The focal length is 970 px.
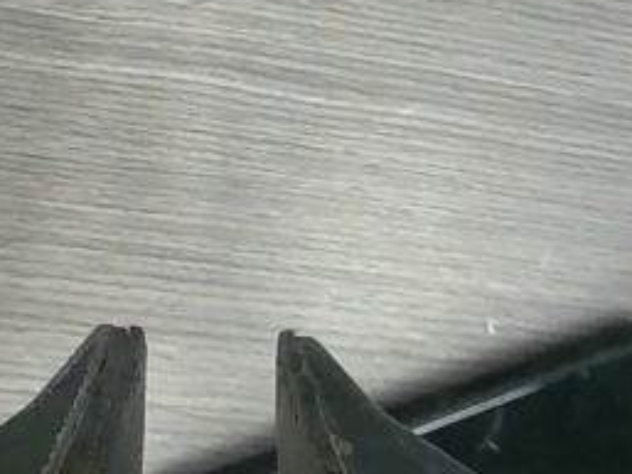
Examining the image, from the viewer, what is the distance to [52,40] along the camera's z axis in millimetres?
214

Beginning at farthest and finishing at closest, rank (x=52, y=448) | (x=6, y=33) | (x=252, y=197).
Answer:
(x=252, y=197) → (x=6, y=33) → (x=52, y=448)

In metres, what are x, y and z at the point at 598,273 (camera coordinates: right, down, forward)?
(0.073, 0.010, 0.260)

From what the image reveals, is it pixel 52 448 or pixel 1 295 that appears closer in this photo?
pixel 52 448

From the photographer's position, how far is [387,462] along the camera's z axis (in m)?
0.094

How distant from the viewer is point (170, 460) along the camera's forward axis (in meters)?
0.237

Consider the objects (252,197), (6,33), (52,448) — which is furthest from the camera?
(252,197)

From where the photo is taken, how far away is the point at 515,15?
24.2 cm

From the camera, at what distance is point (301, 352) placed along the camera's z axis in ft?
0.434

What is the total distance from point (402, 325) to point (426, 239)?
0.074ft

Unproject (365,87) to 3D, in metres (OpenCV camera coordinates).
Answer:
(0.011, -0.036, 0.235)

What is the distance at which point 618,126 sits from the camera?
0.836ft

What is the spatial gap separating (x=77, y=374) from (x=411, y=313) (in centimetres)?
13.8

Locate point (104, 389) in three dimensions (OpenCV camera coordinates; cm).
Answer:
(-2.5, 1.8, 11.4)

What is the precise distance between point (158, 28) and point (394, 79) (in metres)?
0.058

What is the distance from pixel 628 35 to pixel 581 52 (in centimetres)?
1.3

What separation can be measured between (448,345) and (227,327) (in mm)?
58

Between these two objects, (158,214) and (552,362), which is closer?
(158,214)

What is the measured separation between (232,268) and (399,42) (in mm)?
68

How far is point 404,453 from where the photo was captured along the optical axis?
97 mm

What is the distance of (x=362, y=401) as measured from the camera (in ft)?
0.373

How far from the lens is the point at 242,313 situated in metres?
0.236
